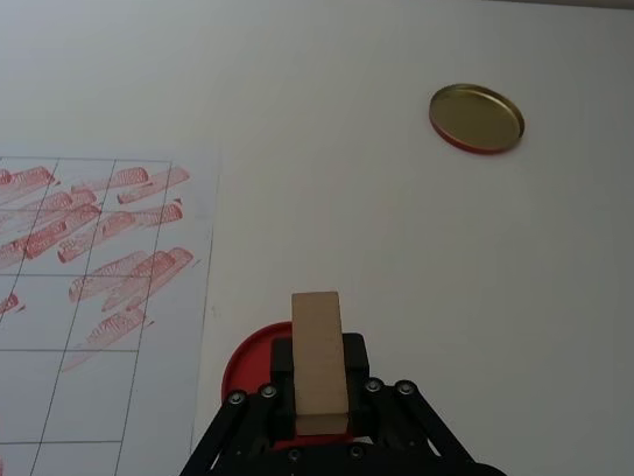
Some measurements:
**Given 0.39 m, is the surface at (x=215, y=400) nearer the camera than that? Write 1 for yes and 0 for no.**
1

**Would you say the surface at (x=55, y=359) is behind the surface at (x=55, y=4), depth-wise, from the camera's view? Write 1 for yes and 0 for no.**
0

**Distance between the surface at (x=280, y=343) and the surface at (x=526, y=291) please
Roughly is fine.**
~0.15 m.

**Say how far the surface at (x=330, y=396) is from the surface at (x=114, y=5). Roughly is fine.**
~0.34 m.

